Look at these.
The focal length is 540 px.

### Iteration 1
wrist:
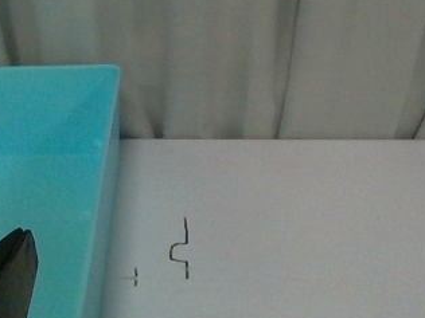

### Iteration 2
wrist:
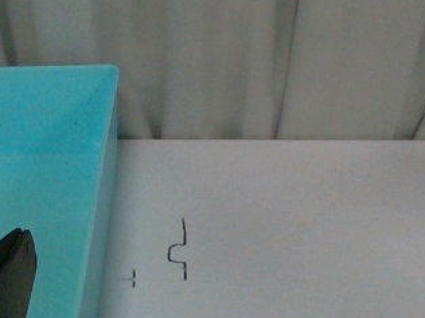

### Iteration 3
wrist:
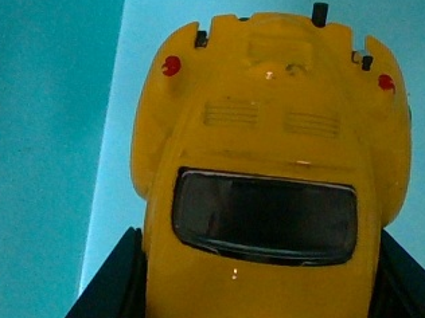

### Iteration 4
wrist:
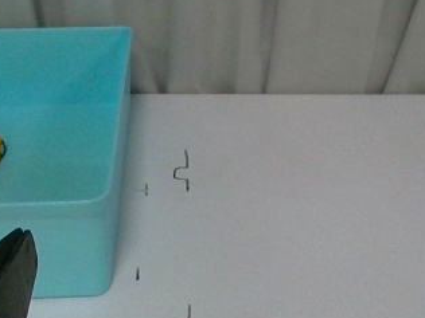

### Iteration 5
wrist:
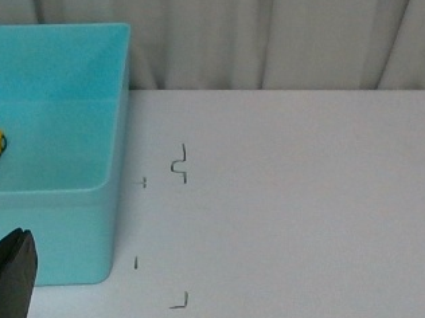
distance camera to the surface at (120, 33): 57.9cm
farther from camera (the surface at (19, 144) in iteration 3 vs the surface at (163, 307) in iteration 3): the surface at (19, 144) in iteration 3
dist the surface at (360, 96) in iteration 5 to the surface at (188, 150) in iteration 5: 23.8cm
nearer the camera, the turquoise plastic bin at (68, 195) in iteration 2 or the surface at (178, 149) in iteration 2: the turquoise plastic bin at (68, 195) in iteration 2
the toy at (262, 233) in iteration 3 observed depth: 7.6cm
